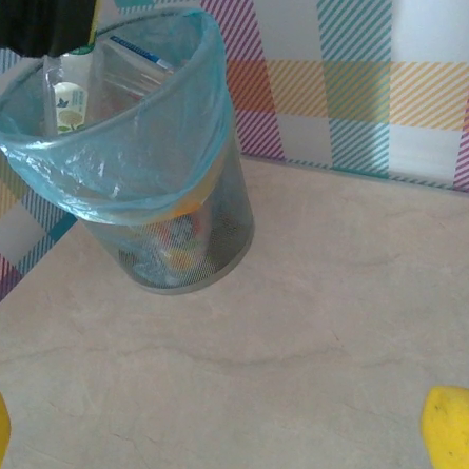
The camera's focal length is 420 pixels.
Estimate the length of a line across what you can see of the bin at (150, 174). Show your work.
Actual size: about 29.5 cm
Edges: (105, 82), (207, 284)
Apparent size = sqrt((207 - 105)^2 + (284 - 82)^2) = 226 px
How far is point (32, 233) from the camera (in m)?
0.772
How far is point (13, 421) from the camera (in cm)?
53.0
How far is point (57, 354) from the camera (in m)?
0.578
